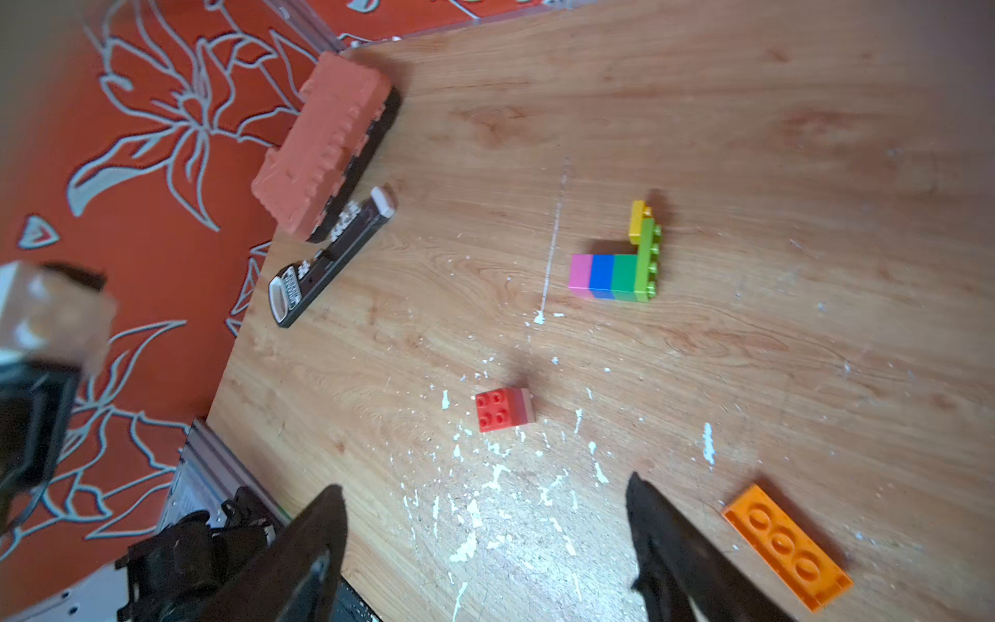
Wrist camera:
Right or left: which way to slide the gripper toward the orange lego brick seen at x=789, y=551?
Right!
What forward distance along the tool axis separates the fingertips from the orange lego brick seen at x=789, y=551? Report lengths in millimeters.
79 mm.
